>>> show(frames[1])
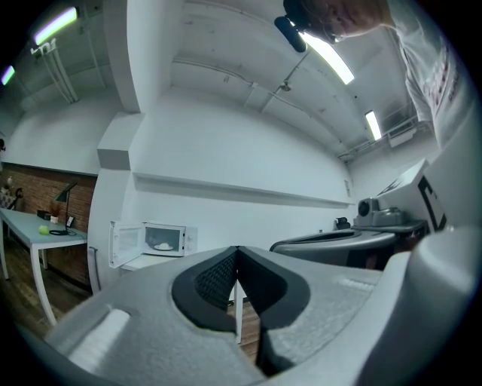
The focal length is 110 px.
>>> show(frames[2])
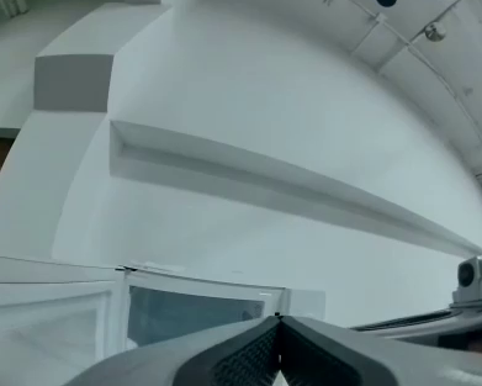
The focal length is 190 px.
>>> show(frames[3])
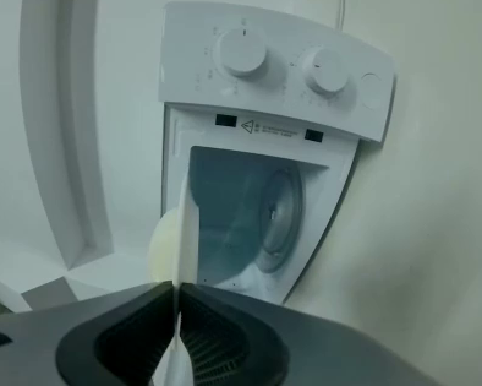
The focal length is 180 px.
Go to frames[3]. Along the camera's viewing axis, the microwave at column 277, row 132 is 0.21 meters out.
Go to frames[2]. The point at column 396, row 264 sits 0.88 meters from the camera.
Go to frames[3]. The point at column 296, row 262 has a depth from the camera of 0.31 meters.
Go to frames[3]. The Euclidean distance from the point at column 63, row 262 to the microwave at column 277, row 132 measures 0.87 meters.
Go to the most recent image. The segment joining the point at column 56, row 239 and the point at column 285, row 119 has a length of 0.79 meters.
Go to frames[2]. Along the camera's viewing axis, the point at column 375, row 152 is 0.95 meters out.
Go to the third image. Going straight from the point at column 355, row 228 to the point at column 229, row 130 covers 0.21 meters.
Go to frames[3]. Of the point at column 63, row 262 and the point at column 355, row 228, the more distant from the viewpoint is the point at column 63, row 262.
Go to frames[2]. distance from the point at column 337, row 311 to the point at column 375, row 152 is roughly 0.96 meters
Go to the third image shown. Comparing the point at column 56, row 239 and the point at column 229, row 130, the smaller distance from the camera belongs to the point at column 229, row 130.
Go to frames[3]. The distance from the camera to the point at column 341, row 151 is 0.23 meters.
